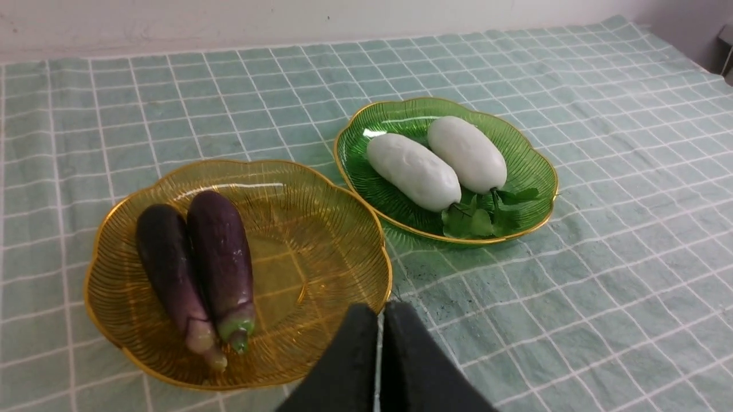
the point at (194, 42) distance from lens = 73.1 cm
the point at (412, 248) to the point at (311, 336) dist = 14.1 cm
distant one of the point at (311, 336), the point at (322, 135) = the point at (322, 135)
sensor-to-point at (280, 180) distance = 52.6 cm
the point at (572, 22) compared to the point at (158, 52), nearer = the point at (158, 52)
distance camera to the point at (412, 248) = 51.8 cm
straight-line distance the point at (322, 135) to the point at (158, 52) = 27.4 cm
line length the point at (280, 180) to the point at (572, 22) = 75.8 cm
